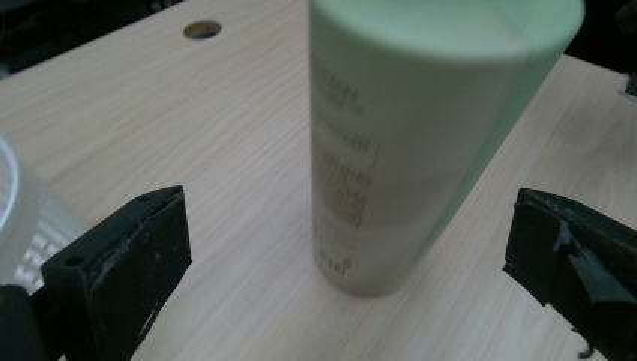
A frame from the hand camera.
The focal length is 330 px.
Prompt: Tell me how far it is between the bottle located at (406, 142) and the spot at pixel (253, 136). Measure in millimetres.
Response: Roughly 222 mm.

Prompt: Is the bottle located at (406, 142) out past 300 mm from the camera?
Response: Nope.

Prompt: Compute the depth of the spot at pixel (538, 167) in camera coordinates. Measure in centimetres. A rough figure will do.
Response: About 29 cm from the camera.

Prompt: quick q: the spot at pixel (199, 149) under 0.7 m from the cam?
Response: Yep.

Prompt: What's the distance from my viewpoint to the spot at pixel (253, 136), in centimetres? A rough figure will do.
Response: Its depth is about 31 cm.

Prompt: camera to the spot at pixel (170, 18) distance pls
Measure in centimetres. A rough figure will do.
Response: Maybe 44 cm.

